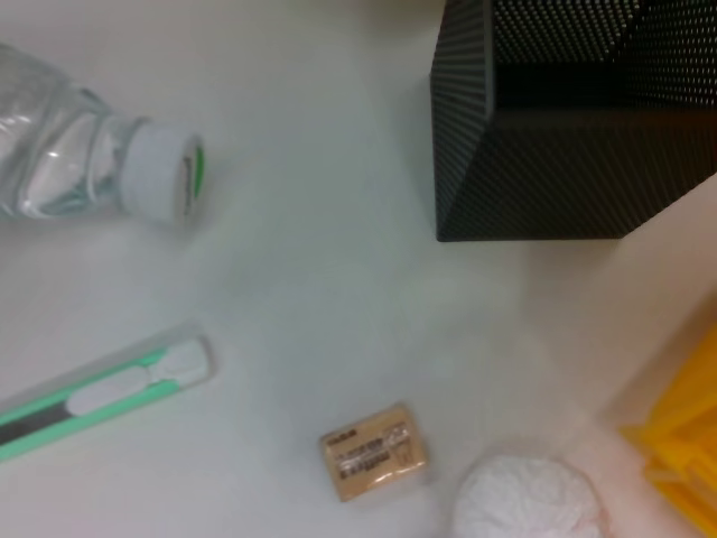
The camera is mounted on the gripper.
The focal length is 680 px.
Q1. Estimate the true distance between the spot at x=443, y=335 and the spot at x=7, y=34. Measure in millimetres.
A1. 208 millimeters

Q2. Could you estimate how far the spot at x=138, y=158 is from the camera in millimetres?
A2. 214 millimeters

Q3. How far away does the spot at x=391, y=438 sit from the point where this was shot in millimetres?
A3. 234 millimeters

